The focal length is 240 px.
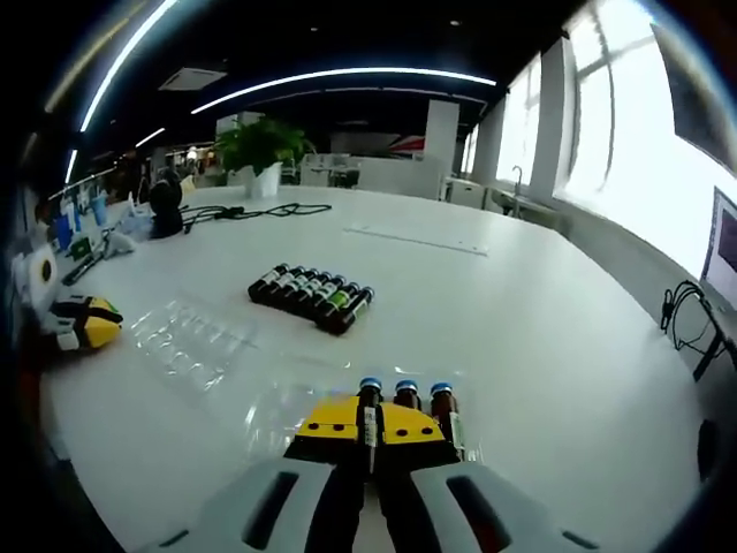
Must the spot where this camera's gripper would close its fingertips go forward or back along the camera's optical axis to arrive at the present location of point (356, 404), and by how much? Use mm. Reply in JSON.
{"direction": "back", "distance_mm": 34}

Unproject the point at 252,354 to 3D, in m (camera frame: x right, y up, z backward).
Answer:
(-0.109, -0.061, -0.185)

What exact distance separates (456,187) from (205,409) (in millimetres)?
3251

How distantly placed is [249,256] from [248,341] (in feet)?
0.680

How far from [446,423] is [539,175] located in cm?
278.4

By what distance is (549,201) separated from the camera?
174.4 cm

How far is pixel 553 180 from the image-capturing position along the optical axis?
1.692 meters

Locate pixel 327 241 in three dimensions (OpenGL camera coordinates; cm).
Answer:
(-9.2, 7.7, -43.2)

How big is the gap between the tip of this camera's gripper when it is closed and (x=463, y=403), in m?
0.072

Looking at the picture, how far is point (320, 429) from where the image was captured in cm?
7.9

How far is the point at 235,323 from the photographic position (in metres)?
0.215

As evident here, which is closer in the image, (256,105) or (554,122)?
(554,122)

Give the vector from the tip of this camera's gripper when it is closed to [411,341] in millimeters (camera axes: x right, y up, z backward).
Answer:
(20, 1, -94)

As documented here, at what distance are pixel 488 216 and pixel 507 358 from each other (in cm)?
79.3

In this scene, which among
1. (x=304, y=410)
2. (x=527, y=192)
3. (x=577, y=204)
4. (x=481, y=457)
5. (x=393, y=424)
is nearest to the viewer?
(x=393, y=424)

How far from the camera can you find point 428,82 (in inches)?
144.04

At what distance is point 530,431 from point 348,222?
0.524 meters

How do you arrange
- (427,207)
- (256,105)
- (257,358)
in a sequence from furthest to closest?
(256,105) → (427,207) → (257,358)

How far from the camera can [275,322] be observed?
22.7 centimetres

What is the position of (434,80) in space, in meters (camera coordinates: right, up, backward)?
(1.135, 4.107, -3.534)

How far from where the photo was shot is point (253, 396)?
147mm

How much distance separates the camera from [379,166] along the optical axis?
1.315 m

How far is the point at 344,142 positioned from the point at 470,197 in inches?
163.34

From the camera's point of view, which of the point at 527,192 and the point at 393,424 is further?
the point at 527,192

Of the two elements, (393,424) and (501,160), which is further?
(501,160)

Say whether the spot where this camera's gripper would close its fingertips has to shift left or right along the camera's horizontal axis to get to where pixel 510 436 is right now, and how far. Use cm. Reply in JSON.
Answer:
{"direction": "right", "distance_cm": 8.4}

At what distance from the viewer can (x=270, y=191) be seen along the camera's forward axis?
0.844 meters
